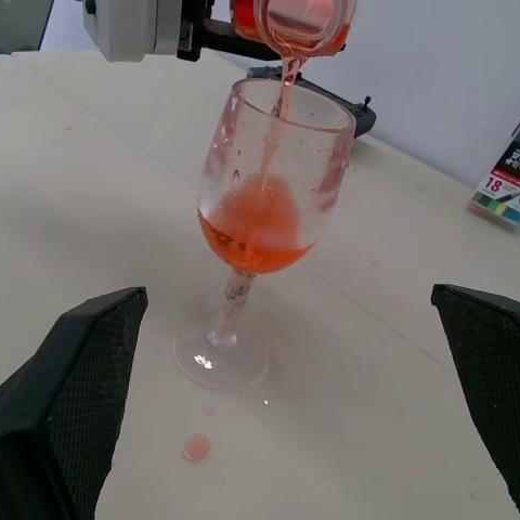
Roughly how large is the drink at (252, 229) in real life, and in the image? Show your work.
True span ≈ 4.8 cm
Edges: (214, 249), (297, 208)
Apparent span = √((297 − 214)² + (249 − 208)²) = 93 px
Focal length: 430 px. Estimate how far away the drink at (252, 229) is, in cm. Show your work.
Distance from the camera = focal length × true span / apparent span = 430 × 4.8 / 93 = 22.2 cm
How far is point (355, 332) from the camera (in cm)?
33.1
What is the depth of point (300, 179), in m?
0.193
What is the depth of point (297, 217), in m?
0.206
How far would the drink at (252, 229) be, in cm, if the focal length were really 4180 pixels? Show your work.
Distance from the camera = focal length × true span / apparent span = 4180 × 4.8 / 93 = 215.7 cm
